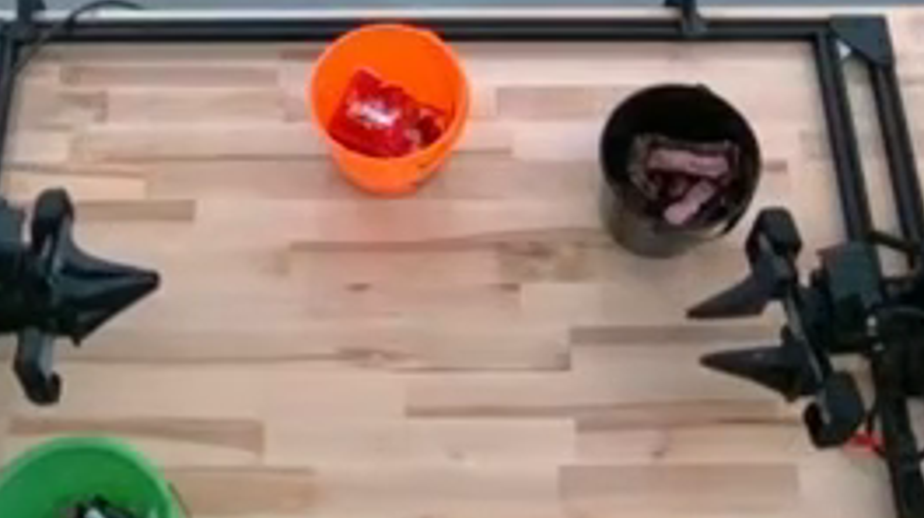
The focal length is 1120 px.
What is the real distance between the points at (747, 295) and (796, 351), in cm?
6.1
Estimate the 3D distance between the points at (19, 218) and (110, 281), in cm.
8.6
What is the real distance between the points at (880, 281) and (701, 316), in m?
0.14
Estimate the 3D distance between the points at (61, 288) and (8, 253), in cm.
5.2
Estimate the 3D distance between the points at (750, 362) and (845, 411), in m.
0.07
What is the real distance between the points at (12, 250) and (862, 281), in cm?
61.3
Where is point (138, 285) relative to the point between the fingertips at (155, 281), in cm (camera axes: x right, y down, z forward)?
-1.2, 0.2, -1.0
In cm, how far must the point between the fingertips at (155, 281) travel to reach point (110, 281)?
3.5
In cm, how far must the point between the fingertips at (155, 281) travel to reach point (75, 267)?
6.3
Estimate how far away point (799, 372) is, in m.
0.82
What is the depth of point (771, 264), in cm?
87.6
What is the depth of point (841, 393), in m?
0.80
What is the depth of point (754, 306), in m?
0.89
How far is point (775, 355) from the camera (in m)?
0.84
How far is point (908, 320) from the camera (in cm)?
84.4
